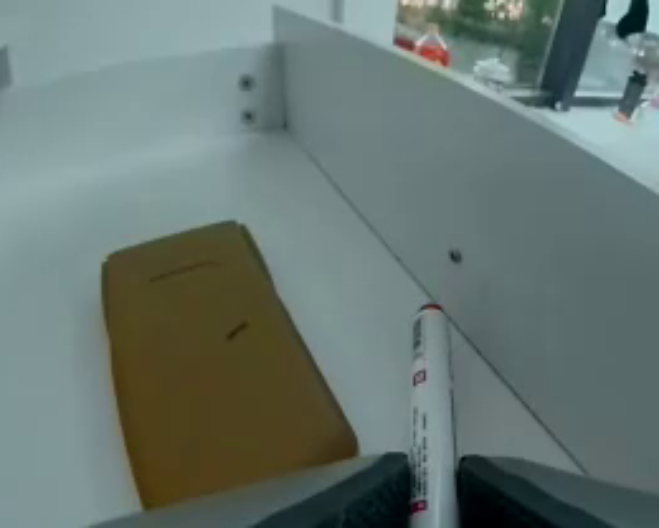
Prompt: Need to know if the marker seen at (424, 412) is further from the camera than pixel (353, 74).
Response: nope

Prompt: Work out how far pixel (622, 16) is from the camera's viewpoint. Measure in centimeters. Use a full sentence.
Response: The camera is separated from pixel (622, 16) by 115.5 centimeters.

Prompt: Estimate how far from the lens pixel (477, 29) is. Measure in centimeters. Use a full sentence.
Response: From where the picture was taken, pixel (477, 29) is about 101.3 centimeters away.

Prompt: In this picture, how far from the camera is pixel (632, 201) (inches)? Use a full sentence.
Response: Pixel (632, 201) has a depth from the camera of 3.1 inches.

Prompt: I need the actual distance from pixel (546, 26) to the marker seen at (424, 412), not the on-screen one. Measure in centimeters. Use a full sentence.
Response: A straight line from pixel (546, 26) to the marker seen at (424, 412) would be 151.2 centimeters long.

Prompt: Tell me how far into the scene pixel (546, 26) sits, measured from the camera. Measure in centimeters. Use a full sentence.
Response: Pixel (546, 26) appears at a camera distance of 109.0 centimeters.

